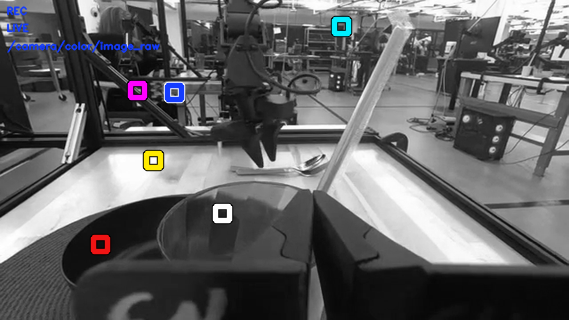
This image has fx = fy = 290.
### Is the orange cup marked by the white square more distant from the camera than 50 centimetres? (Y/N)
N

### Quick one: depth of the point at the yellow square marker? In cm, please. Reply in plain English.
The z-distance from the camera to the point at the yellow square marker is 71.4 centimetres.

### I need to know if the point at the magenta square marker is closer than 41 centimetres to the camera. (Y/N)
N

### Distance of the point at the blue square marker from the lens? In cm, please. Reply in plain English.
From the viewpoint of this photo, the point at the blue square marker is 215.0 centimetres away.

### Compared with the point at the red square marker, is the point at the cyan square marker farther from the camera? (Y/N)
Y

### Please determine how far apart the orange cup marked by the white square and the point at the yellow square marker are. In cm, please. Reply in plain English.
distance from the orange cup marked by the white square to the point at the yellow square marker is roughly 59.1 centimetres

